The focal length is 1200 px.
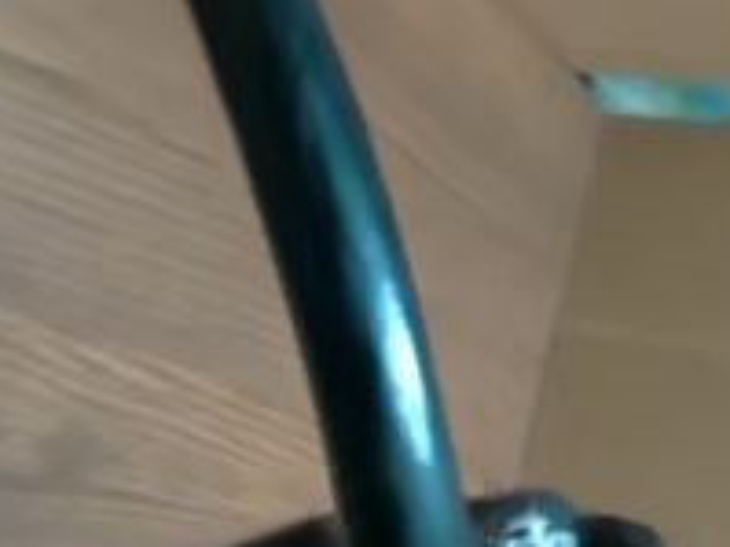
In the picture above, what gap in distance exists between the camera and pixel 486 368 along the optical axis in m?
1.011

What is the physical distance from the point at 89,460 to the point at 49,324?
0.083 m

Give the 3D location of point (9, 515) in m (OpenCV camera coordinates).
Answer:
(-0.174, 0.119, 0.621)

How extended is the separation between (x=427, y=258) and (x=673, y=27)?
28.1cm

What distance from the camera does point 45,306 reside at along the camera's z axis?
0.623m

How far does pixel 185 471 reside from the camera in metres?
0.722

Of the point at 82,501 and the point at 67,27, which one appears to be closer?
the point at 67,27

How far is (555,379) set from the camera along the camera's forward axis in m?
1.100

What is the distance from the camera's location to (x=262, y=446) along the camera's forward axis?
77.7cm

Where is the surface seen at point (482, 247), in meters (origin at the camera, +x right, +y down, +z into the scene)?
(0.098, -0.022, 0.982)

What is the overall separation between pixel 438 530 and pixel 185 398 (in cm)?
66.1

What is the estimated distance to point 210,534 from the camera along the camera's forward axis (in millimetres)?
748

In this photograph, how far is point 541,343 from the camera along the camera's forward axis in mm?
1092

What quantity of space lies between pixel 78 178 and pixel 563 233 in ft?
1.899

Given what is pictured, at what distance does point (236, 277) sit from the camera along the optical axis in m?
0.737
